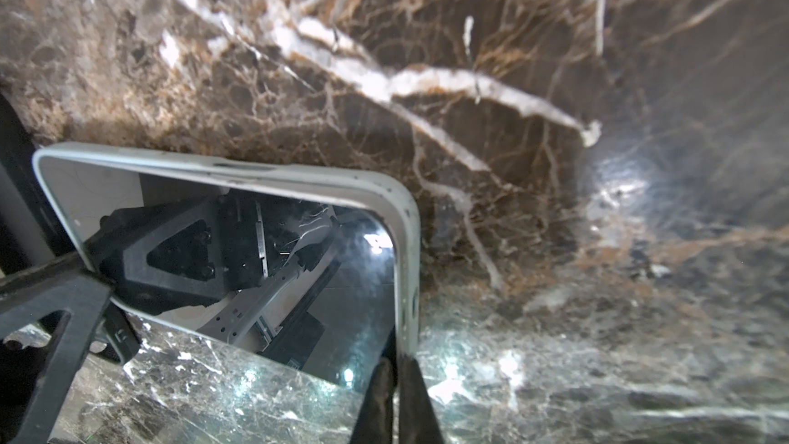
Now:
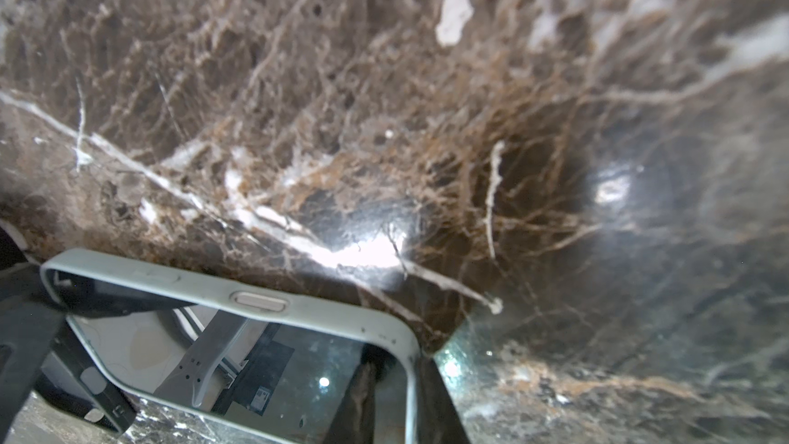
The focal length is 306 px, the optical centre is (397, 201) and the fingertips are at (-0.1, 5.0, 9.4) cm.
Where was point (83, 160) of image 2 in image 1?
out of view
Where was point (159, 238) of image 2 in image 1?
[179, 88]
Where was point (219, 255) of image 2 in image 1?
[248, 103]
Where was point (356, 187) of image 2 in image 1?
out of view
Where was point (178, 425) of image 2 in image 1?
[181, 355]
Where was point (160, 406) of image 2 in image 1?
[164, 331]
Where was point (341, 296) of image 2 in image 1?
[392, 144]
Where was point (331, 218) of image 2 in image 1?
[392, 23]
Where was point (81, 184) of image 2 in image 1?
[95, 21]
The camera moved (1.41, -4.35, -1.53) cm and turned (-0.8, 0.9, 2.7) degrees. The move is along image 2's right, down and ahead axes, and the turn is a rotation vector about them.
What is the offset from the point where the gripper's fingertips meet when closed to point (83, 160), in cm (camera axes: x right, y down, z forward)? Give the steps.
Match in image 1: out of view, so can't triangulate
Depth: about 10.2 cm
Right of the camera = (x - centre x) * depth / focal length = (83 - 397) * 10.2 / 306 = -10.5 cm
Down from the camera = (y - centre y) * depth / focal length = (160 - 201) * 10.2 / 306 = -1.4 cm
Offset = (right, down, depth) - fingertips = (-10.5, -1.4, 10.2) - (-0.1, 5.0, 9.4) = (-10.4, -6.4, 0.8) cm
If I closed now, would that point be between the fingertips? no
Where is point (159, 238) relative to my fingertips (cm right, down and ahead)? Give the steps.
Match in image 1: (179, 88)
Lens distortion: small
Without the rotation = (179, 88) rotated by (0.8, -0.9, -2.7) degrees = (165, 92)
Parallax in y = 92 - 238 = -146 px
Pixels from centre = 92 - 201 = -109 px
Depth = (focal length * move down - pixels from centre * move ahead) / parallax = (306 * (-4.35) - (-109) * (-1.53)) / (-146) = (-1331.1 - 166.77) / (-146) = -1497.87 / (-146) = 10.3 cm
Right of the camera = (x - centre x) * depth / focal length = (159 - 397) * 10.3 / 306 = -8.0 cm
Down from the camera = (y - centre y) * depth / focal length = (238 - 201) * 10.3 / 306 = 1.2 cm
Offset = (right, down, depth) - fingertips = (-8.0, 1.2, 10.3) - (-0.1, 5.0, 9.4) = (-7.9, -3.8, 0.9) cm
If I closed now, would that point be between the fingertips? no
